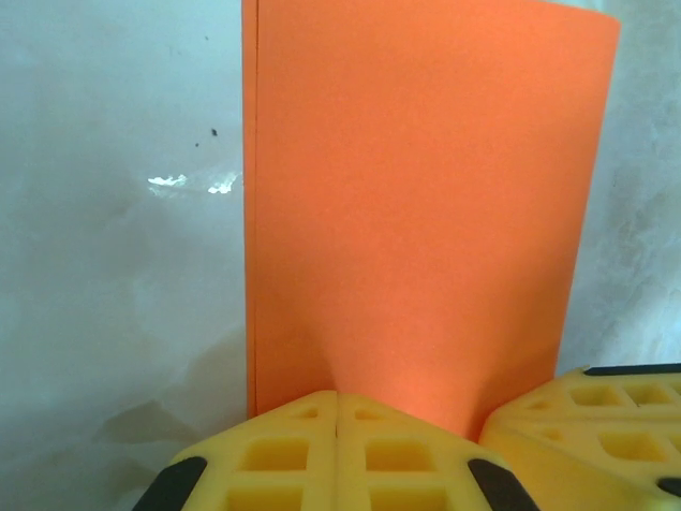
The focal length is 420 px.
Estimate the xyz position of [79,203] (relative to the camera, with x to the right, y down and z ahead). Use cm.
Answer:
(-3.8, -0.8, 6.0)

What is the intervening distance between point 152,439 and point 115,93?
5.7cm

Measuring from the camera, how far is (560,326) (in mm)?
144

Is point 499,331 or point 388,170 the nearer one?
point 388,170

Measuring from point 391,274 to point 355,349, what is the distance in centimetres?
1.9

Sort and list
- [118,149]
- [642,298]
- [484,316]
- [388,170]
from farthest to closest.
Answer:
1. [642,298]
2. [484,316]
3. [388,170]
4. [118,149]

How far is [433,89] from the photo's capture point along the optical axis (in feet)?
0.303

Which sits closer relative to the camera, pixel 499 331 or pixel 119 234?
pixel 119 234

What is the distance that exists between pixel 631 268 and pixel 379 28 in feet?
0.480

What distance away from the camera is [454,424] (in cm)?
11.8

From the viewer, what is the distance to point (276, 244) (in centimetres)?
7.9

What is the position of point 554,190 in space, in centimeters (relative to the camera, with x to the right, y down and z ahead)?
(6.3, -1.9, 12.5)

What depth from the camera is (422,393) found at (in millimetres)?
109

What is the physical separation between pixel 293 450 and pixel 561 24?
4.84 inches

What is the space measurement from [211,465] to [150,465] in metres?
0.021

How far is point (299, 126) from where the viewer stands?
0.252 feet

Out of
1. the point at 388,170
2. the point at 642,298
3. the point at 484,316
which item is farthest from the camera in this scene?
the point at 642,298

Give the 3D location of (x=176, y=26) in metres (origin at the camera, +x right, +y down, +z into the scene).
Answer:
(-0.025, -0.034, 0.063)

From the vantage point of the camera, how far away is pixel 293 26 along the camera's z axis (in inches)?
2.86

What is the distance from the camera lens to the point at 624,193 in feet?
0.501

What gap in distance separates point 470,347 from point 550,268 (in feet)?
0.132

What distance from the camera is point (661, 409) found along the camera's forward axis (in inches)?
3.51
